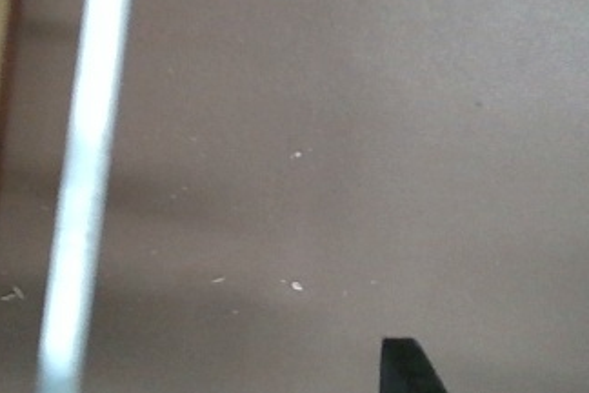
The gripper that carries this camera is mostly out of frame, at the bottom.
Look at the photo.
In this image, the depth of the white handle @ (91, 119) is roughly 15.2 cm.
The side-to-side move that centers the gripper on the white handle @ (91, 119) is 1.7 cm to the left.
To point straight at the white handle @ (91, 119), the robot's hand shifts in its camera picture up.
